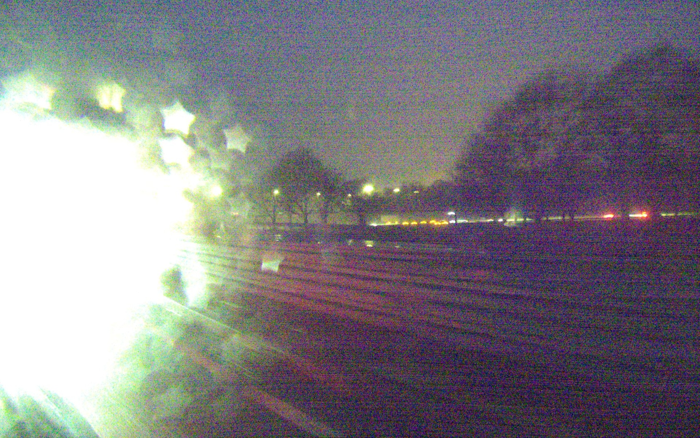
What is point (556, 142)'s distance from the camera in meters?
22.4

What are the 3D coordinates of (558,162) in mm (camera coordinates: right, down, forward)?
(15006, -3768, 25533)

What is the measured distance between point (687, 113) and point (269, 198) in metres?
48.8

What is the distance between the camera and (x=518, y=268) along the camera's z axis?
2.58 m

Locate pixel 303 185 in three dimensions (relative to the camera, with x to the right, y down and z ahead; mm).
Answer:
(-6611, -5111, 58694)

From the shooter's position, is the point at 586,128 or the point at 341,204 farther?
the point at 341,204

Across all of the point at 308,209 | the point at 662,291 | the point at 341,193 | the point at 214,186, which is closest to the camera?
the point at 662,291

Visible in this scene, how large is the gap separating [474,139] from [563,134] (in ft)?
18.9

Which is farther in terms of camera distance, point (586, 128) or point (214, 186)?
point (214, 186)

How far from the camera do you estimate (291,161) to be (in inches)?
2222

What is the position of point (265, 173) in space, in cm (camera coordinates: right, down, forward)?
(-1363, -749, 6310)

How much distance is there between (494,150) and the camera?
994 inches

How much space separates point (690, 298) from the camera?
190 cm

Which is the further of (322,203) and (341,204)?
(341,204)

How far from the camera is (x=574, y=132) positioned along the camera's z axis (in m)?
22.9

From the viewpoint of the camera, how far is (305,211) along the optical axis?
57297 millimetres

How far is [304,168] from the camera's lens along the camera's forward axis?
54623 mm

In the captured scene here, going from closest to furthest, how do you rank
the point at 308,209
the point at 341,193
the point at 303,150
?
1. the point at 308,209
2. the point at 303,150
3. the point at 341,193

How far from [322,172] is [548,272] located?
54394 mm

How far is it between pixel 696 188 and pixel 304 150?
154 ft

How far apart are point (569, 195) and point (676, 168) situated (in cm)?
578

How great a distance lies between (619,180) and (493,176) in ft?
50.4

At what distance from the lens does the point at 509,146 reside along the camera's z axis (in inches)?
953
